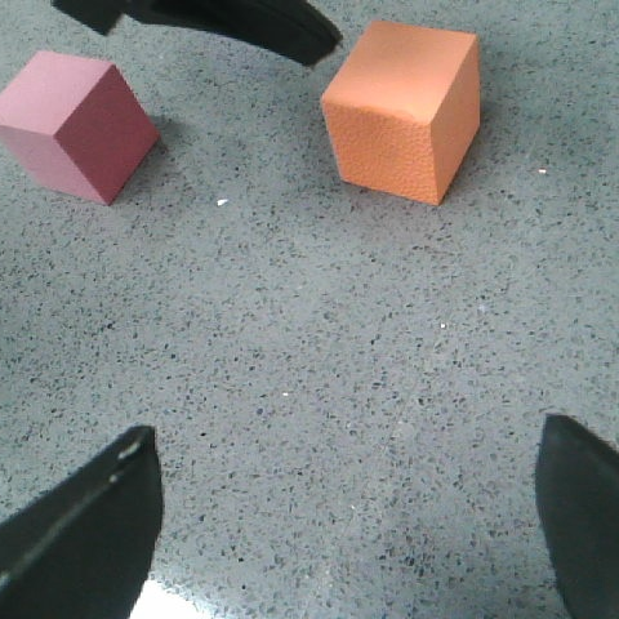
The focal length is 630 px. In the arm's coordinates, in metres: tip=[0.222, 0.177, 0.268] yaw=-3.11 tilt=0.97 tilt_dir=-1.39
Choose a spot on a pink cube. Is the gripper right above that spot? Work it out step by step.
Pink cube: at (68, 116)
Going straight down, the gripper lands at: (456, 603)
Error right in the image ≈ -0.175 m
Error up in the image ≈ 0.237 m
Image right, in the arm's axes = (cos(yaw), sin(yaw)) = (cos(-3.11), sin(-3.11)) = (-1.000, -0.032)
Image up, in the arm's axes = (-sin(yaw), cos(yaw)) = (0.032, -1.000)
Move = error right × image right + error up × image up = -0.175 × (-1.000, -0.032) + 0.237 × (0.032, -1.000) = (0.183, -0.231) m
New position = tip + move = (0.222, 0.177) + (0.183, -0.231) = (0.405, -0.054) m
Distance to move = √(0.183² + (-0.231)²) = 0.295 m
Lined up (within 0.02 m)? 0.295 ≥ 0.02, so no
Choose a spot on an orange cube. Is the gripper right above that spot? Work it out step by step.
Orange cube: at (400, 103)
Going straight down, the gripper lands at: (456, 603)
Error right in the image ≈ 0.004 m
Error up in the image ≈ 0.206 m
Image right, in the arm's axes = (cos(yaw), sin(yaw)) = (cos(-3.11), sin(-3.11)) = (-1.000, -0.032)
Image up, in the arm's axes = (-sin(yaw), cos(yaw)) = (0.032, -1.000)
Move = error right × image right + error up × image up = 0.004 × (-1.000, -0.032) + 0.206 × (0.032, -1.000) = (0.003, -0.206) m
New position = tip + move = (0.222, 0.177) + (0.003, -0.206) = (0.225, -0.029) m
Distance to move = √(0.003² + (-0.206)²) = 0.206 m
Lined up (within 0.02 m)? 0.206 ≥ 0.02, so no
